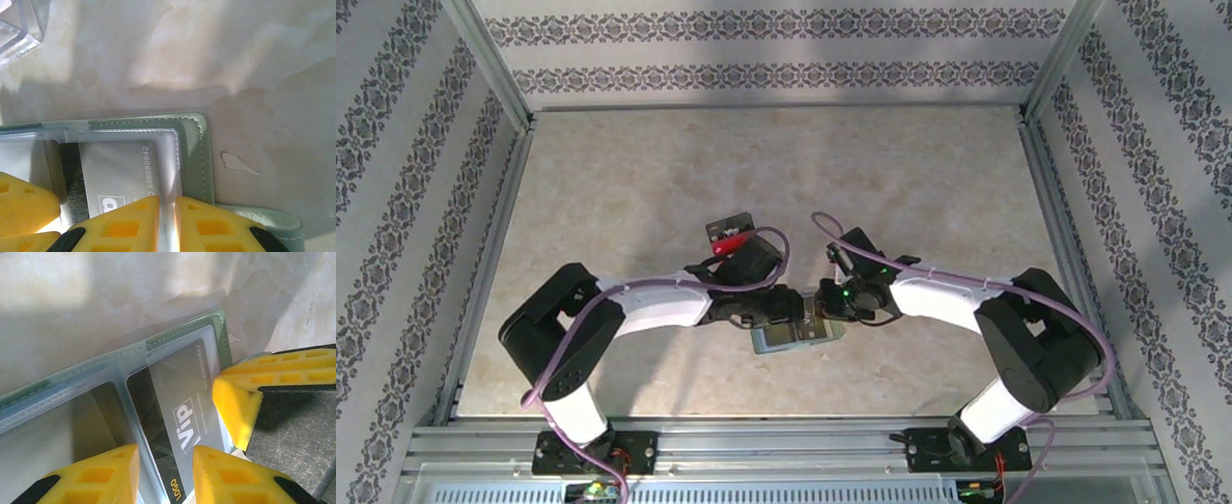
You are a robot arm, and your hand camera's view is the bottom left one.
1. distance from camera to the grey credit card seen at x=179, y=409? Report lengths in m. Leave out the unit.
0.109
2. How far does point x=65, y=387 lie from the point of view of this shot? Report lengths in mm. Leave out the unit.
78
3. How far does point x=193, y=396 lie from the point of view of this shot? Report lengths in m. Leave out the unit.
0.116
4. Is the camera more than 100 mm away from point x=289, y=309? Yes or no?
yes
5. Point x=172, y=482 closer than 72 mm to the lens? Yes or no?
no
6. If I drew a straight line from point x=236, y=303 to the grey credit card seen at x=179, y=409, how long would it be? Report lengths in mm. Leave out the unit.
80
